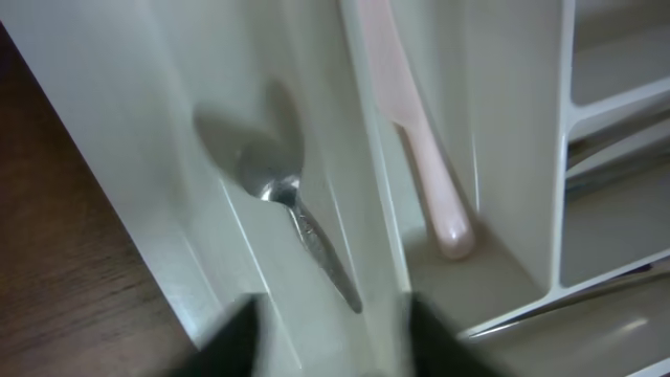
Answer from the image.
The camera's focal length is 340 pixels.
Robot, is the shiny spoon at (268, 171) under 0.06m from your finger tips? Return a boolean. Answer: False
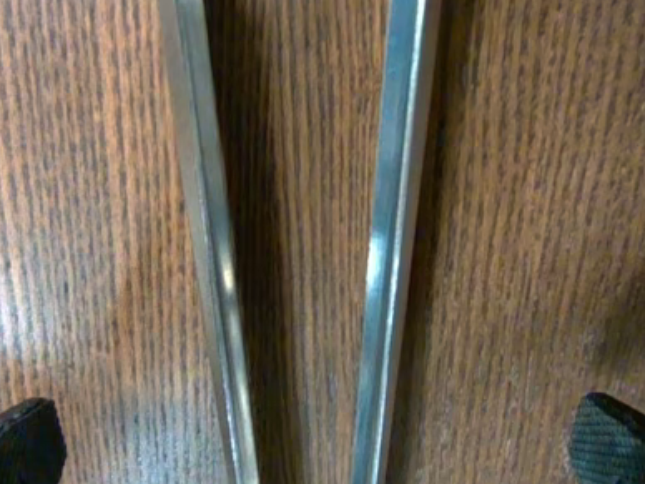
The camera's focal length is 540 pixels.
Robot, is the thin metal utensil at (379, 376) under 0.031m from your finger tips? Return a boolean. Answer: True
